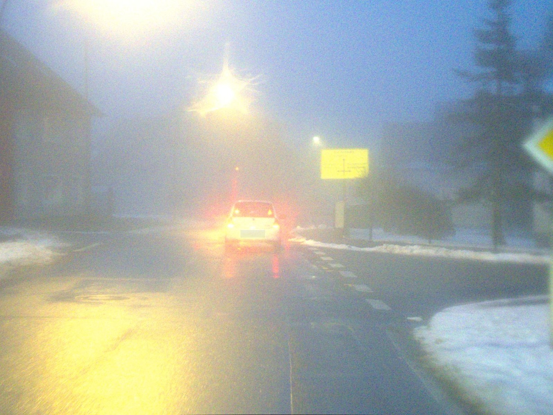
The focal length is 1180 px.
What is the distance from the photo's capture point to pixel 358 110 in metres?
67.8

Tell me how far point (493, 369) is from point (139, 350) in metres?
3.50

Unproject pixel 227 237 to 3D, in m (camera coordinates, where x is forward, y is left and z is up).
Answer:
(32.52, 1.35, -0.82)

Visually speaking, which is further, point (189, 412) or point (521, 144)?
point (521, 144)

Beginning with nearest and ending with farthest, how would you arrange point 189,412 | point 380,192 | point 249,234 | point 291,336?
1. point 189,412
2. point 291,336
3. point 249,234
4. point 380,192

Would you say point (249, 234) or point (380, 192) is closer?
point (249, 234)

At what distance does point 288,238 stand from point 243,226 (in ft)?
4.23

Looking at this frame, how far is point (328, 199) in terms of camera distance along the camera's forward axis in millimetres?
68306

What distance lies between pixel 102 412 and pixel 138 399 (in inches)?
20.7

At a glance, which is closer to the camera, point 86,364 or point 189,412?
point 189,412

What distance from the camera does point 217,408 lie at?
27.5 ft

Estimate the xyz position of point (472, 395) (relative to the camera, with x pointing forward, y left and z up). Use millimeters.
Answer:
(9021, -1494, -1423)

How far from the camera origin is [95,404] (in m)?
8.54

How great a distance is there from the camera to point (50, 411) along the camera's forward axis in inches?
327

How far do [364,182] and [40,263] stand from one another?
44464mm

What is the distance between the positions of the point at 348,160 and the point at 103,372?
192ft

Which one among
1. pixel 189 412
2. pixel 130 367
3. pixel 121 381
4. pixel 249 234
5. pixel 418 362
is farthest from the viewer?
pixel 249 234

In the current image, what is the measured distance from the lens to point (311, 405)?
8570 mm

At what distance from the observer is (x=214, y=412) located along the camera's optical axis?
27.1ft

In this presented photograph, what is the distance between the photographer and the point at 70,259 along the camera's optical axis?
25.7 m

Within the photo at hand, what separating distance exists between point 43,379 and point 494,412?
3.68m

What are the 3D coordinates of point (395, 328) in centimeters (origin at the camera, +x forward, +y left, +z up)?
(1408, -142, -143)

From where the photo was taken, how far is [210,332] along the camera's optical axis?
43.5 feet
